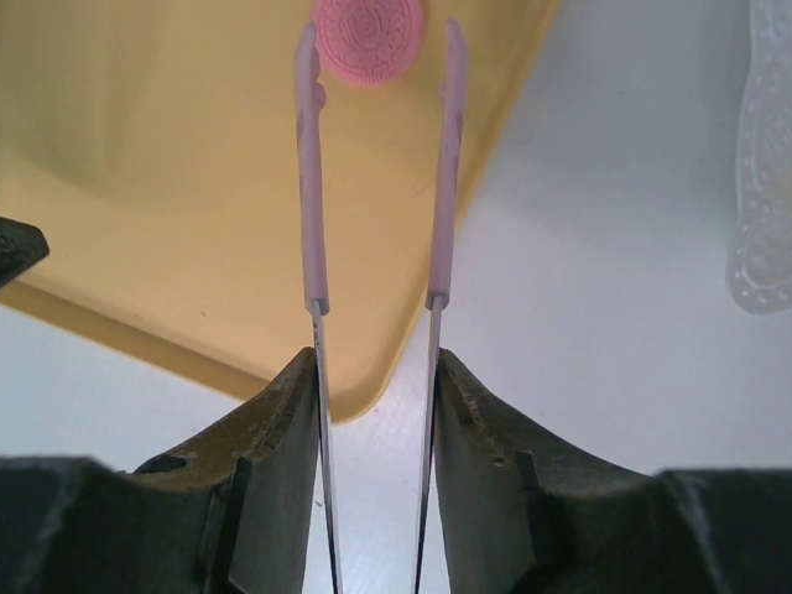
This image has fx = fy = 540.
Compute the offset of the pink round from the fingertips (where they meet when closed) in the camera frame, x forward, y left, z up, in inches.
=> (2.1, 0.1, 4.7)
